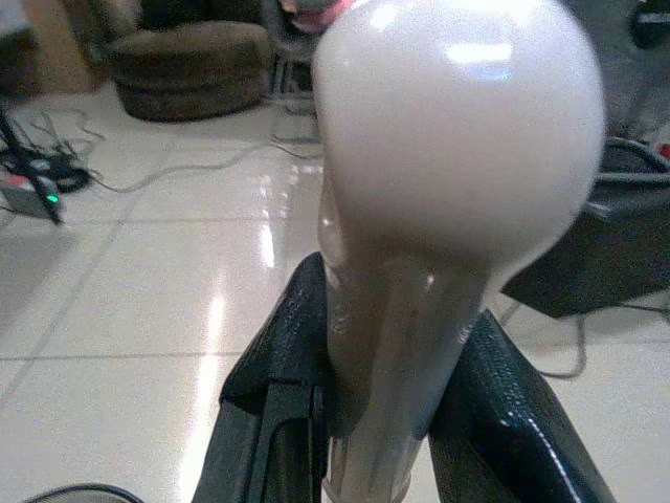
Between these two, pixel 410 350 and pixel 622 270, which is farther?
pixel 622 270

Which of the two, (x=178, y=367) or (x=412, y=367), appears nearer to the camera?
(x=412, y=367)

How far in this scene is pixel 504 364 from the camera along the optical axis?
62mm

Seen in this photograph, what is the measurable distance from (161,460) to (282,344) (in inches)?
32.03

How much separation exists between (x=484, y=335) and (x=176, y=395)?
877 mm

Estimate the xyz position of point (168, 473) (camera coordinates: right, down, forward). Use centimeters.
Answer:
(-29.1, 37.7, 71.8)

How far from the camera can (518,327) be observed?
3.102 ft

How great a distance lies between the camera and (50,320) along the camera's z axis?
38.22 inches

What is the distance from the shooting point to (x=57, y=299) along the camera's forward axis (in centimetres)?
102.2

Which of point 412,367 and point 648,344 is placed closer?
point 412,367

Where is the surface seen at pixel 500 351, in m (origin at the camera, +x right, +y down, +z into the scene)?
(0.025, 0.015, 0.065)

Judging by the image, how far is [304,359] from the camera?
62 millimetres

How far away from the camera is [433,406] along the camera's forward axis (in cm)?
6.7

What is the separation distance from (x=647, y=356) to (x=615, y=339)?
0.064m

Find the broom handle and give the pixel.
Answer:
(419, 210)

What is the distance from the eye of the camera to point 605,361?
34.41 inches

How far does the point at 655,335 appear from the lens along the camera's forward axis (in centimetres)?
92.4

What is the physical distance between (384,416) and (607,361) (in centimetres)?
99.5
